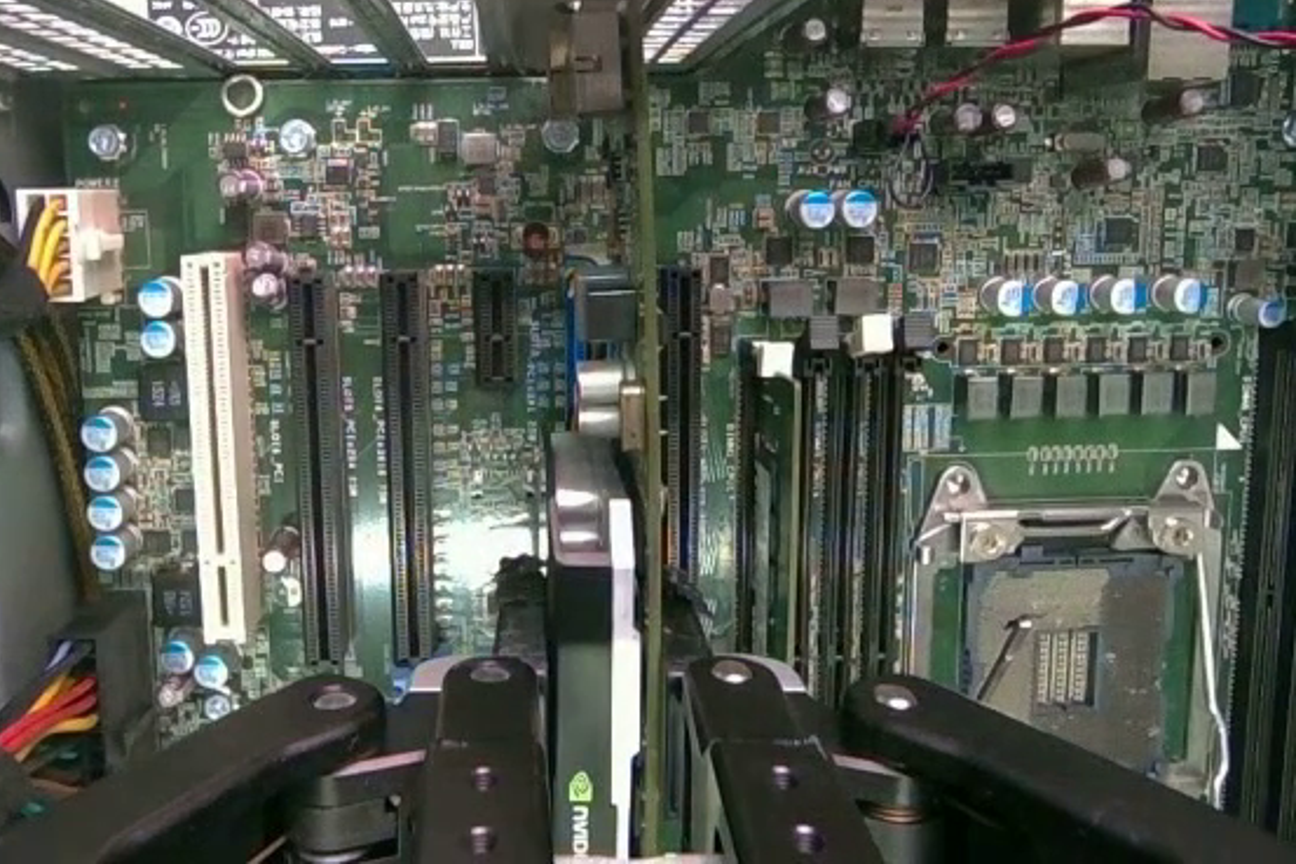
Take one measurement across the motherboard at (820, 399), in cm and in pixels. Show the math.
True size ≈ 27.3 cm
Endpoints: (82, 359), (1252, 423)
Size in the image = √((1252 − 82)² + (423 − 359)²) = 1172 px
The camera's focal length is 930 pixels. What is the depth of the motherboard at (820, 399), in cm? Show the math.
Depth = focal length × true size ÷ size in the image = 930 × 27.3 ÷ 1172 = 21.7 cm
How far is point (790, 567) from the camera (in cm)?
21.5
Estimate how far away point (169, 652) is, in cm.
20.9
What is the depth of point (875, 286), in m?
0.21
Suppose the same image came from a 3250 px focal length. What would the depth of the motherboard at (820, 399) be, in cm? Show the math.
Depth = focal length × true size ÷ size in the image = 3250 × 27.3 ÷ 1172 = 75.7 cm
